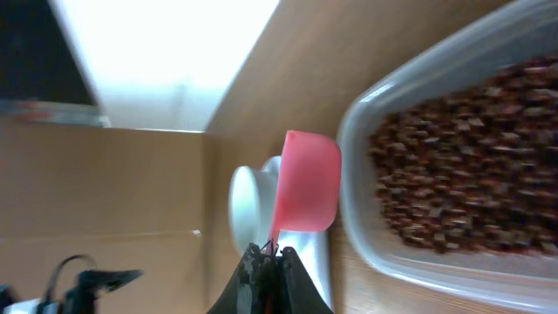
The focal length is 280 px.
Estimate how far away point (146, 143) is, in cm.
112.4
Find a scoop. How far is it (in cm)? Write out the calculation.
Pixel: (309, 182)
Endpoints: (277, 191), (337, 200)
Size in the image = √((337 − 277)² + (200 − 191)²) = 61 px
Physical size ≈ 2.4 cm
Distance from the camera = focal length × physical size / size in the image = 280 × 2.4 / 61 = 11.0 cm
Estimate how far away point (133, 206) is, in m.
1.058
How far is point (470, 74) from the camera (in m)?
0.150
